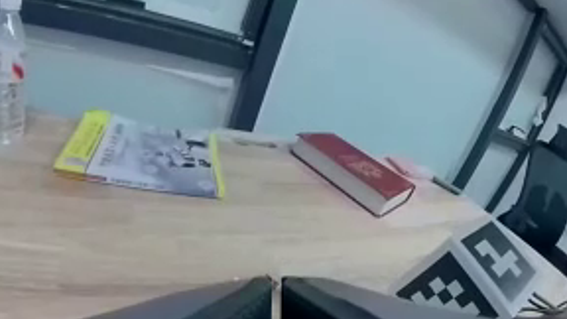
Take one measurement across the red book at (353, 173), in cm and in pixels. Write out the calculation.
Real span: about 28.0 cm
Opposite edges: (297, 137), (400, 203)
Apparent span = sqrt((400 - 297)^2 + (203 - 137)^2) = 122 px
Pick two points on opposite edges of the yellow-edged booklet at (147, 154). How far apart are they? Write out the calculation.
Real span: about 26.5 cm
Opposite edges: (68, 140), (219, 167)
Apparent span = sqrt((219 - 68)^2 + (167 - 140)^2) = 153 px
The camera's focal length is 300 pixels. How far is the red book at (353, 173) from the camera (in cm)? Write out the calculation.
Distance from the camera = focal length * real span / apparent span = 300 * 28.0 / 122 = 68.9 cm
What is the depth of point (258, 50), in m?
0.96
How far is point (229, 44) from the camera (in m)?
0.96
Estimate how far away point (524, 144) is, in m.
2.19
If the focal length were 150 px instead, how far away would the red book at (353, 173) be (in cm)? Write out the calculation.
Distance from the camera = focal length * real span / apparent span = 150 * 28.0 / 122 = 34.4 cm
